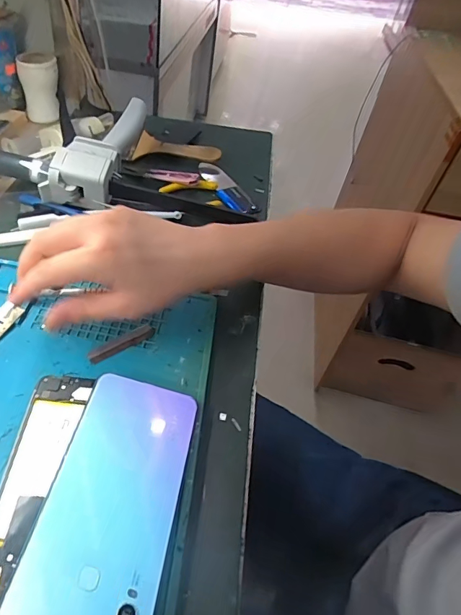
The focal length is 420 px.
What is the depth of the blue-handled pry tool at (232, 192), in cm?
51.4
